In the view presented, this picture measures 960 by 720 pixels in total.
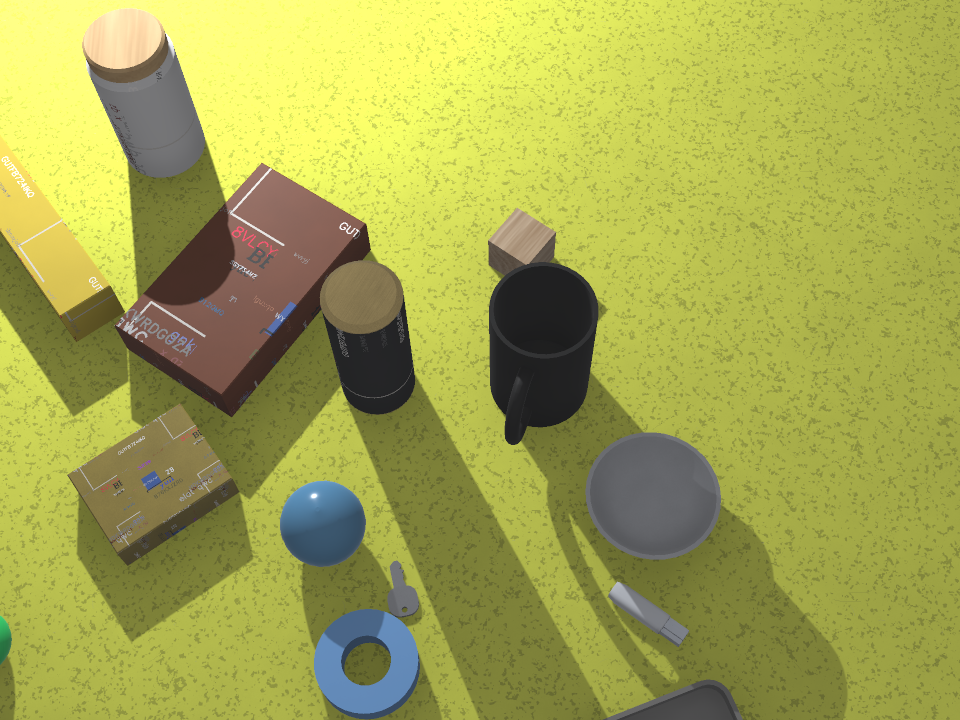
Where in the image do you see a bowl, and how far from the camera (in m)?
[653,495], 0.875 m

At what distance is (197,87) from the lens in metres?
1.041

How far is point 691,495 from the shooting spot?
87.1 centimetres

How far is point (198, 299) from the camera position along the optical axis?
0.909 m

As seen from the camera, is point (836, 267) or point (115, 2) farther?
point (115, 2)

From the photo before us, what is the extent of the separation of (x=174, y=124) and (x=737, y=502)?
496 mm

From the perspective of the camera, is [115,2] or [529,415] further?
[115,2]

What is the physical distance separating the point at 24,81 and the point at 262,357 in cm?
34.9

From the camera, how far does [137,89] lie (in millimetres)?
899

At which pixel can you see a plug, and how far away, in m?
(647, 613), 0.830 m

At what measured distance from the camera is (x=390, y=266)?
3.159ft

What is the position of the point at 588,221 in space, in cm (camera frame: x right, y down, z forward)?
(8.4, -10.7, 97.8)

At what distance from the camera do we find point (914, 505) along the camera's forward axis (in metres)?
0.873

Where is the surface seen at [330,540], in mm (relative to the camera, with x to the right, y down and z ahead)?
(-96, 116, 817)

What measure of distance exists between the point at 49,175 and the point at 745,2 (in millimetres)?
590

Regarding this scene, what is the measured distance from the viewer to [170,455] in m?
0.867

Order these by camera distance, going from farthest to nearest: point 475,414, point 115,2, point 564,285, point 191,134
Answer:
point 115,2
point 191,134
point 475,414
point 564,285

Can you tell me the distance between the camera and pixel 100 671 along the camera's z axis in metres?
0.830

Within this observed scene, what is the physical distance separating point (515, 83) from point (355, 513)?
403 millimetres
